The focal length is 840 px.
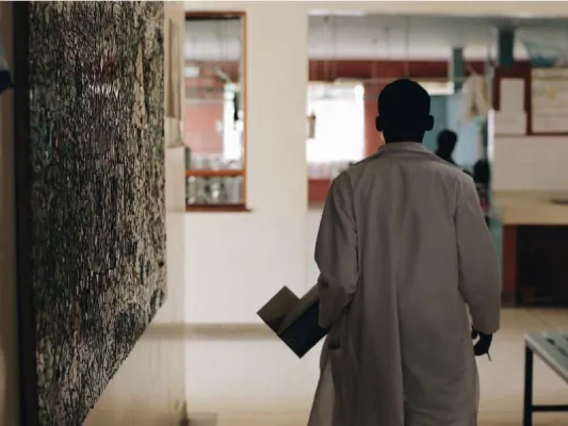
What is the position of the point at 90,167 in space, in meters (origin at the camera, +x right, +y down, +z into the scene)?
(-0.39, -0.09, 1.72)

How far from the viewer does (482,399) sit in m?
4.51

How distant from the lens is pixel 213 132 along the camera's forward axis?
27.2ft

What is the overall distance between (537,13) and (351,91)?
28.4ft

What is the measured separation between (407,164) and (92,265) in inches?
37.2

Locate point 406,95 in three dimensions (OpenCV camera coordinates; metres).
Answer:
(0.33, -0.32, 2.29)

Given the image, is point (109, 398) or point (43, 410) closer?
point (43, 410)

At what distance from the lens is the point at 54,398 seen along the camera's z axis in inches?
56.2

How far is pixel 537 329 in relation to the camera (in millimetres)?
6345

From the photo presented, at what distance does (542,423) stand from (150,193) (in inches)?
97.2

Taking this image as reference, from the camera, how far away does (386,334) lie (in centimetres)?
224

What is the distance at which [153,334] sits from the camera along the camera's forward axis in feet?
9.91

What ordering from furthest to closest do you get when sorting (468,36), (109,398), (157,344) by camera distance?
(468,36) > (157,344) > (109,398)

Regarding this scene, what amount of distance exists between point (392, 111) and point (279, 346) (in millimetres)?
3797

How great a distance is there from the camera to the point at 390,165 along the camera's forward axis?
7.48 ft

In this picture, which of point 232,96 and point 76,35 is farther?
point 232,96

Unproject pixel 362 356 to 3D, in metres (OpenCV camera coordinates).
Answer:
(0.21, 0.39, 2.29)

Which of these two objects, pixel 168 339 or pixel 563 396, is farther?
pixel 563 396

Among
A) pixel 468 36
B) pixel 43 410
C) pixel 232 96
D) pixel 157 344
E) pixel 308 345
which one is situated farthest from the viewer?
pixel 468 36

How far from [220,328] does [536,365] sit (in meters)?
2.30

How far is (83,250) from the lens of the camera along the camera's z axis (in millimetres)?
1643

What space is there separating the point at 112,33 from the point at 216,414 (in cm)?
272

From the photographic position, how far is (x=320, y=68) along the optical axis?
14409 mm
